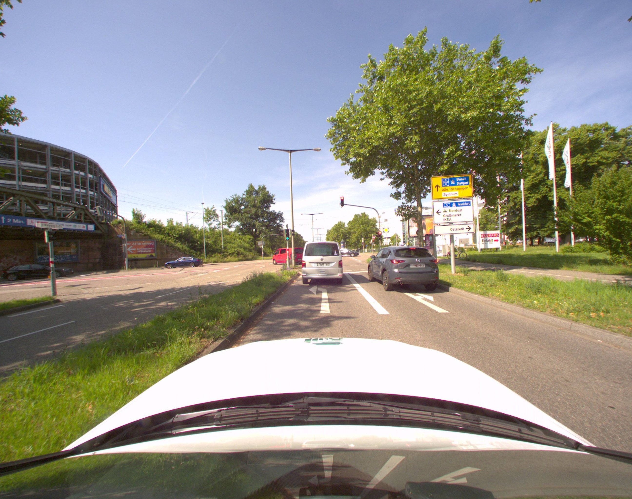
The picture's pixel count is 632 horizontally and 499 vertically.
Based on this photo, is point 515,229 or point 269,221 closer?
point 515,229

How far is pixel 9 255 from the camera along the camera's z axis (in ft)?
91.7

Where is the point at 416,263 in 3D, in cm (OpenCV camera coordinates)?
(327, 54, 810)

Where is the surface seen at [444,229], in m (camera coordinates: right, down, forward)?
(6.18, -0.92, 11.78)

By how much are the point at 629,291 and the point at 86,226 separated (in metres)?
45.0

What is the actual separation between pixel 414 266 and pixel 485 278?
3715mm

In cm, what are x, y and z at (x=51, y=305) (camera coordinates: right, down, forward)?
(-1028, 217, 902)

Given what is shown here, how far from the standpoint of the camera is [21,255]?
28.5m

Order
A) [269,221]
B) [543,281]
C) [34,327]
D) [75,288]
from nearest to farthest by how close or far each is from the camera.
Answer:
[34,327] < [543,281] < [75,288] < [269,221]

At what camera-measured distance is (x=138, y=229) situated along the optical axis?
35.2 meters

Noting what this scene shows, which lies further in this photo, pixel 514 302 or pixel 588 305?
pixel 514 302

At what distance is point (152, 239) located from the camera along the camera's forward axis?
35.6 metres

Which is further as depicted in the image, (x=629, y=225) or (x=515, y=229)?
(x=515, y=229)

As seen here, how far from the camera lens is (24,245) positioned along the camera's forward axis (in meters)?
28.6

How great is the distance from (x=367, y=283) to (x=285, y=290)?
12.5 feet

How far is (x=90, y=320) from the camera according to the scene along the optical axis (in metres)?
6.20

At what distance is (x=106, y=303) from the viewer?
27.7ft

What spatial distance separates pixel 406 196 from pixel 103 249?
1552 inches

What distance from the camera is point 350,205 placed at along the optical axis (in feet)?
68.2

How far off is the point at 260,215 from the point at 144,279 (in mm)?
48016

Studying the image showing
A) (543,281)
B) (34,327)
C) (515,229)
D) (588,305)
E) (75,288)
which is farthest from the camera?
(515,229)

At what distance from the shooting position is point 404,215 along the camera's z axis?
15769 mm

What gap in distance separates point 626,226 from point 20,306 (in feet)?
81.9
